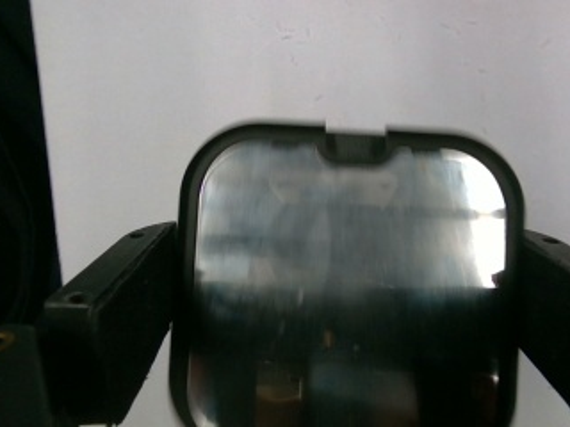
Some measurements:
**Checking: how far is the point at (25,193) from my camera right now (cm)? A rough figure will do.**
27

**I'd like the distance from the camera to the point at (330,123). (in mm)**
170

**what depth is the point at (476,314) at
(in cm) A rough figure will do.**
7

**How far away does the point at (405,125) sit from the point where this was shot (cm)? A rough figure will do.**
17

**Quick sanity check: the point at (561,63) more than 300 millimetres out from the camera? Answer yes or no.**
No

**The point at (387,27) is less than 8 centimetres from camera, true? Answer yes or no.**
No

